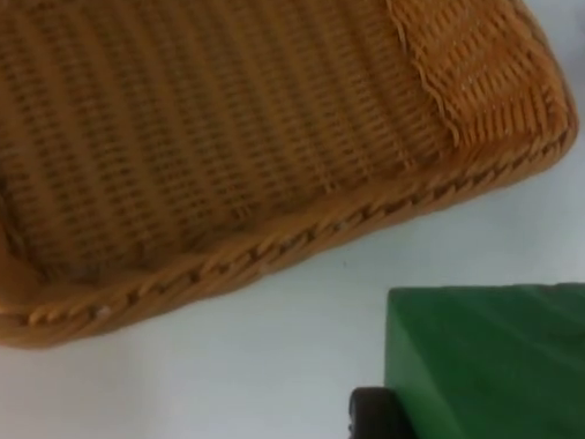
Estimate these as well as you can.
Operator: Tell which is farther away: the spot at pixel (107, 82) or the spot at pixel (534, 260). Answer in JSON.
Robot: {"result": "spot at pixel (534, 260)"}
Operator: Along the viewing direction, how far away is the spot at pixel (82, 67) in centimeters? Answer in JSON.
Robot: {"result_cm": 33.1}
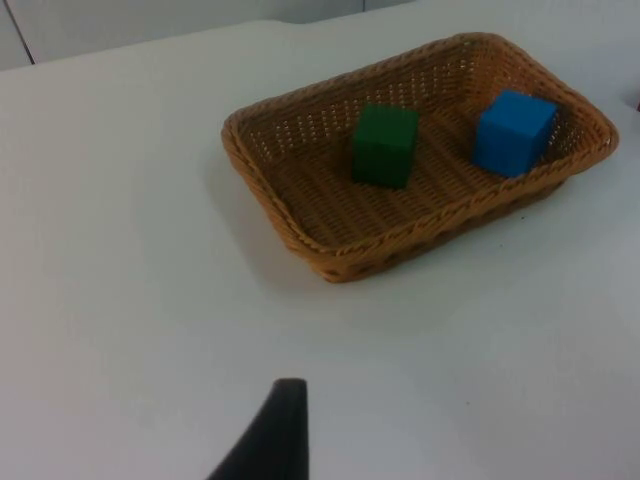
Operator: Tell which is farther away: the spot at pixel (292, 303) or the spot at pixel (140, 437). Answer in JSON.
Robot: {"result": "spot at pixel (292, 303)"}
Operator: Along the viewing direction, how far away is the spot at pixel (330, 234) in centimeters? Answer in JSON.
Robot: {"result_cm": 50.4}
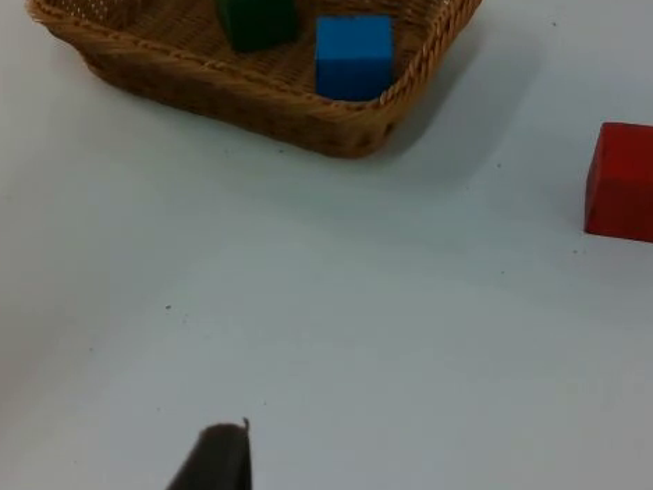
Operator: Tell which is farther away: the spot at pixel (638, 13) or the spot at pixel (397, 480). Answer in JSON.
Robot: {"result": "spot at pixel (638, 13)"}
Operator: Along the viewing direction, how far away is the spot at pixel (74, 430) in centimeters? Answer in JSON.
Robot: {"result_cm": 44.1}
